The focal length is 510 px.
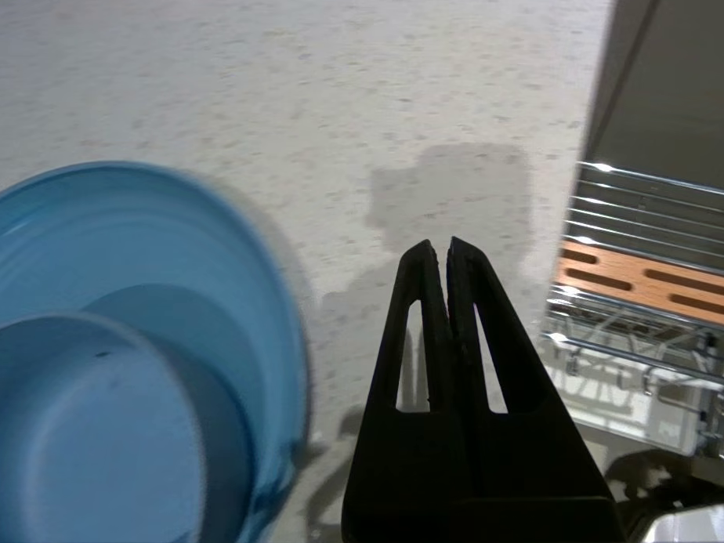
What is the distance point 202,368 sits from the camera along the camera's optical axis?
0.662 ft

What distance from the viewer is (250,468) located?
0.19 metres

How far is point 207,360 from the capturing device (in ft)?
0.69

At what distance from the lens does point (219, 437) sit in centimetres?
17.0

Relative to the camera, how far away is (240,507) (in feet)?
0.56

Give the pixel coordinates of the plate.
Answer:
[133,240]

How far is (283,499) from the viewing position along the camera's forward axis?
19.1 cm

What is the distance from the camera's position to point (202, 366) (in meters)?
0.20

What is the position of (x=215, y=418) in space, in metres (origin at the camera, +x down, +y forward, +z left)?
(0.049, 0.174, 0.049)

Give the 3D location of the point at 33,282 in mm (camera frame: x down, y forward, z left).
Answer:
(5, 240, 148)

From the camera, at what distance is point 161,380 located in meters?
0.21

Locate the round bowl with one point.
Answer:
[55,428]
